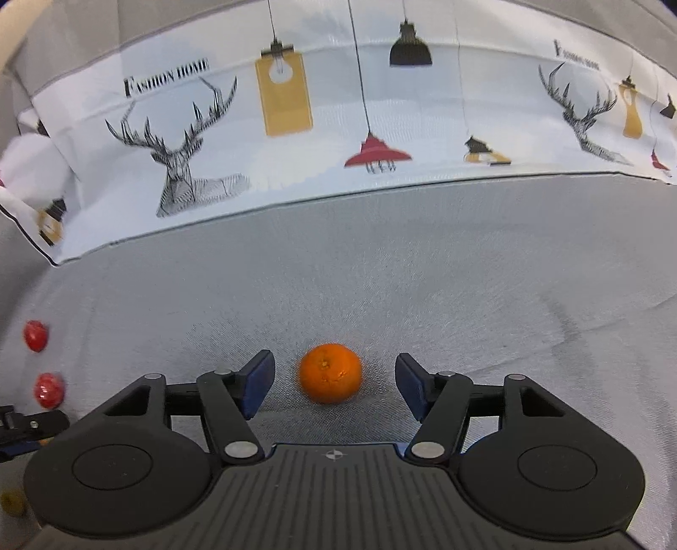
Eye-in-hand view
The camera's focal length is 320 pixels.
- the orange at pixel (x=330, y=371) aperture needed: 3.7 centimeters
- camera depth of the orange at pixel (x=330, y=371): 17.6 centimeters
